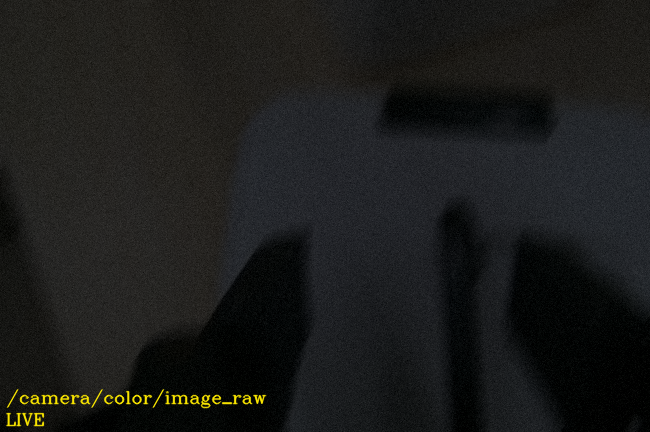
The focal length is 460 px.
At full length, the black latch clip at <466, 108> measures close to 69 mm.
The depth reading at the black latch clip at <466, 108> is 185 mm.
